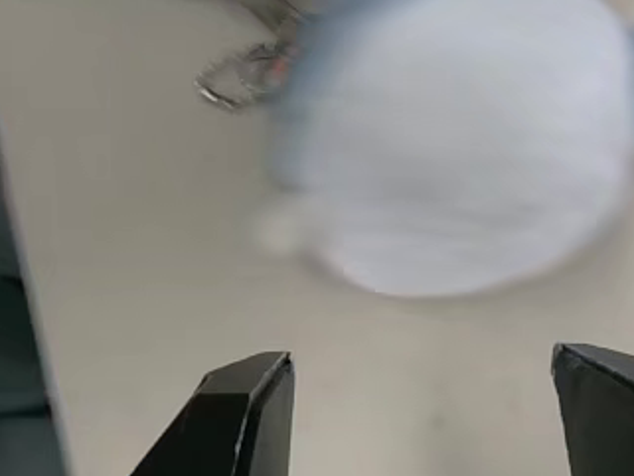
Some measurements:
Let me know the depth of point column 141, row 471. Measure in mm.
71 millimetres
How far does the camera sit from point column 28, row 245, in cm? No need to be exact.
20 centimetres
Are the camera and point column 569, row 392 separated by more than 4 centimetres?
yes
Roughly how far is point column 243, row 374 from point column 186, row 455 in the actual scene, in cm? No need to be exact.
2 centimetres
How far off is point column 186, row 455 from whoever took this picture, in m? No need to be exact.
0.07 metres
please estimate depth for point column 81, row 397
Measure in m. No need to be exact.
0.20 metres
